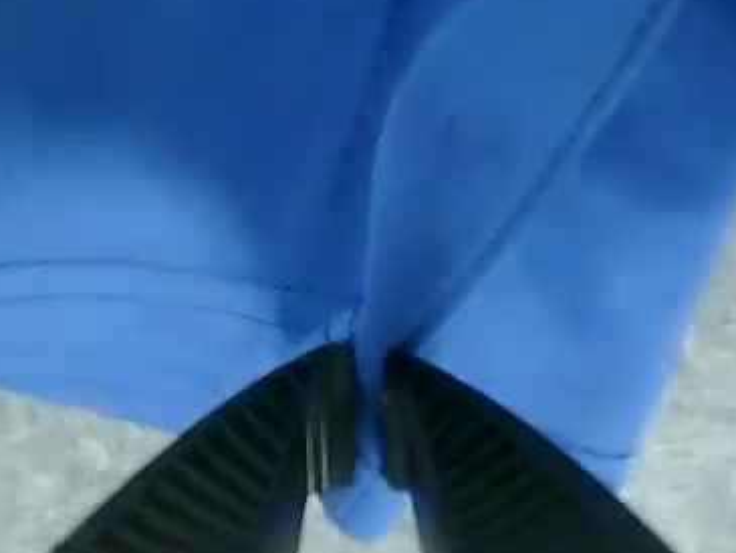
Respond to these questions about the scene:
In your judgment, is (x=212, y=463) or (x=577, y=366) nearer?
(x=212, y=463)

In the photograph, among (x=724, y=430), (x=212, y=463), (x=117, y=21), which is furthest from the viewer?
(x=724, y=430)

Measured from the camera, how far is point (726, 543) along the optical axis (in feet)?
0.65

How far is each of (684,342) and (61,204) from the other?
0.381 ft

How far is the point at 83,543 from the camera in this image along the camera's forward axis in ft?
0.30

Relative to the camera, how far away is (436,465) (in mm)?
106

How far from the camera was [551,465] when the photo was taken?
0.10 meters

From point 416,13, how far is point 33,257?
0.07 meters

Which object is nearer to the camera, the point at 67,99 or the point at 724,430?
the point at 67,99

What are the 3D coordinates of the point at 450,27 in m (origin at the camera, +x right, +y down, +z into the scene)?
(0.013, -0.039, 0.139)

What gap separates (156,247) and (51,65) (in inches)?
1.30

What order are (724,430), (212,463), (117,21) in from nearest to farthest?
1. (212,463)
2. (117,21)
3. (724,430)

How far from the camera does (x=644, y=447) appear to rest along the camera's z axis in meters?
0.19

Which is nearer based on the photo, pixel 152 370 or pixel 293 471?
pixel 293 471

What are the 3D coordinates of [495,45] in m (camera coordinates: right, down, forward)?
(0.020, -0.036, 0.139)

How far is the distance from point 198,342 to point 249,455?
0.05 meters

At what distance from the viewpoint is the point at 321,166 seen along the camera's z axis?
0.15 m

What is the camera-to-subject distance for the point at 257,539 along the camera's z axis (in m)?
0.10

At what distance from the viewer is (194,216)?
0.15m

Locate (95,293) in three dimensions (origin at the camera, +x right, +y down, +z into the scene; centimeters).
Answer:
(-4.6, 0.3, 15.7)

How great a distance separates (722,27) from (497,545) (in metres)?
0.09

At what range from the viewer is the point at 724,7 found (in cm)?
13.9
